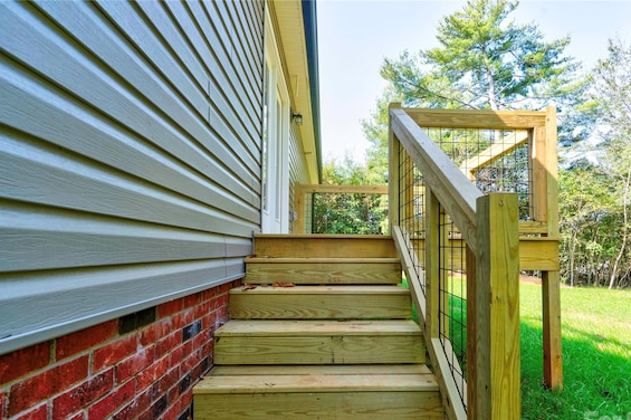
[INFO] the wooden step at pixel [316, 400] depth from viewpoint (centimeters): 193.3
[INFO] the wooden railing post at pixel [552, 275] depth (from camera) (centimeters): 272.3
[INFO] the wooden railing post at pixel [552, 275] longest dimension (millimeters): 1998
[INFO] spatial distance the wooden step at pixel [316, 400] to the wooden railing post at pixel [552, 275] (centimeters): 191.0
